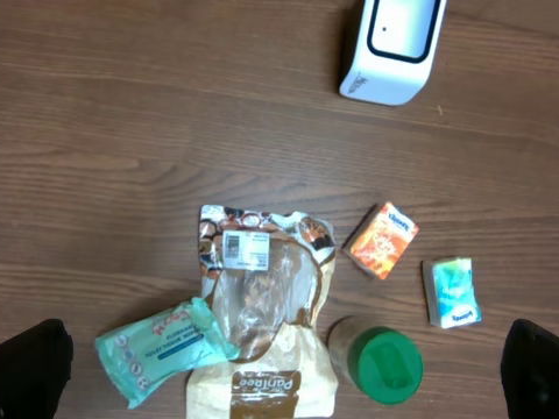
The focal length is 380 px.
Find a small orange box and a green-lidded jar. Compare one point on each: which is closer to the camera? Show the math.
Small orange box: at (375, 246), depth ≈ 41.7 cm
Green-lidded jar: at (375, 355), depth ≈ 34.7 cm
Comparison: 34.7 < 41.7
Answer: green-lidded jar
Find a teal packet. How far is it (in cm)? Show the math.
Pixel: (171, 343)
Opposite edges: (109, 376), (217, 323)
Size in pixels = √((217 − 109)² + (376 − 323)²) = 120 px
Physical size ≈ 11.5 cm
Depth = focal length × physical size ÷ size in pixels = 380 × 11.5 ÷ 120 = 36.4 cm
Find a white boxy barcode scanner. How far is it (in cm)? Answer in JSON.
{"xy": [394, 27], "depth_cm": 39.9}
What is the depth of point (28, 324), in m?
0.374
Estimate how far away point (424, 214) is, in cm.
46.3
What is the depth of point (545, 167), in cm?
50.2
